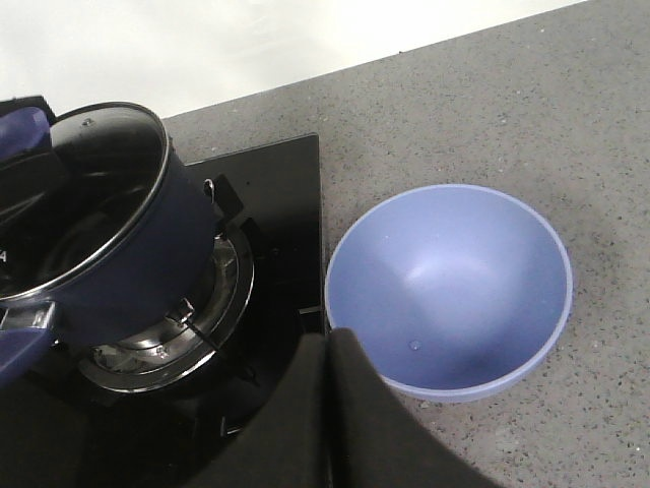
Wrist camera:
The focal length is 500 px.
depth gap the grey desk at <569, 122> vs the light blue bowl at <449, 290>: 8.1 cm.
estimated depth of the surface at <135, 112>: 37.4 cm.
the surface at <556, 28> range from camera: 52.9 cm.
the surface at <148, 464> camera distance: 36.4 cm.
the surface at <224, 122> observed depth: 59.7 cm.
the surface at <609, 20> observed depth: 51.4 cm.
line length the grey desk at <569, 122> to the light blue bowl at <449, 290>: 20.7 cm.
